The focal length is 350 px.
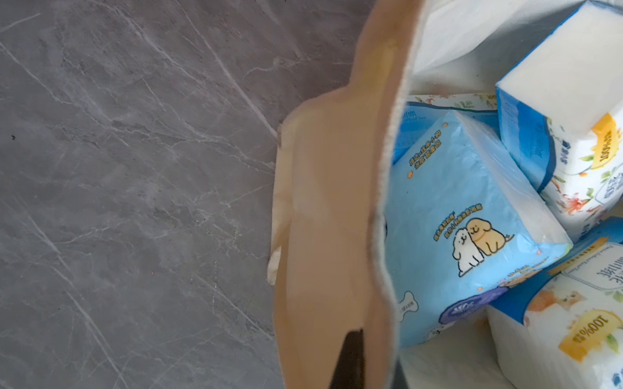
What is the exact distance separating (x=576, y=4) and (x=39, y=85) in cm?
43.0

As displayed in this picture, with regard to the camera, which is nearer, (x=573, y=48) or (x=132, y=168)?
(x=573, y=48)

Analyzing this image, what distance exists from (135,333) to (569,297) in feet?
1.079

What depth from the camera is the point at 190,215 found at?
35.0 cm

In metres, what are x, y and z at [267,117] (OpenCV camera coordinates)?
(-0.042, -0.074, 0.361)

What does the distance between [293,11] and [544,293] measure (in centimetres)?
34.1

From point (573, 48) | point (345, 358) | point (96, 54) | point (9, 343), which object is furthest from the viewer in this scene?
point (96, 54)

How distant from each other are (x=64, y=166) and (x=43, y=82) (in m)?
0.077

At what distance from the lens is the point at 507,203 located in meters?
0.156

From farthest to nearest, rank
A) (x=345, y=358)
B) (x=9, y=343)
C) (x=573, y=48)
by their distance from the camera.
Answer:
(x=9, y=343) → (x=573, y=48) → (x=345, y=358)

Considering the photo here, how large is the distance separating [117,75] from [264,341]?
0.269 metres

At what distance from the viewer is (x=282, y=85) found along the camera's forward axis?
36.5 centimetres

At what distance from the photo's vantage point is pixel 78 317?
0.340 meters

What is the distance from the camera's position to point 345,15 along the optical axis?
0.376m

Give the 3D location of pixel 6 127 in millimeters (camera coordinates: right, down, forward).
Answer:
(-259, -58, 354)

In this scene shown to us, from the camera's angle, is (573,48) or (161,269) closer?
(573,48)

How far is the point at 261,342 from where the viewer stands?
34.0cm

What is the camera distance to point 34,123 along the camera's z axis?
355 mm

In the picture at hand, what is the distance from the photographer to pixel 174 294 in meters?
0.343

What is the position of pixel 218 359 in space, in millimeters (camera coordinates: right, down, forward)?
(-75, 130, 339)

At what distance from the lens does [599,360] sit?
0.147 metres

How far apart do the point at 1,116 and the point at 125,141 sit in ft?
0.333
